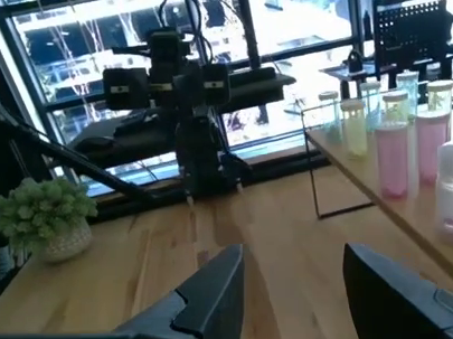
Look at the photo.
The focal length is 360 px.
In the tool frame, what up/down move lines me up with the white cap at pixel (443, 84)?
The gripper should go 1.2 in up.
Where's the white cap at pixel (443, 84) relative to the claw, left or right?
Right, no doubt.
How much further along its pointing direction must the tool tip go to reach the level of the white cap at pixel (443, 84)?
12.1 in along the approach axis.
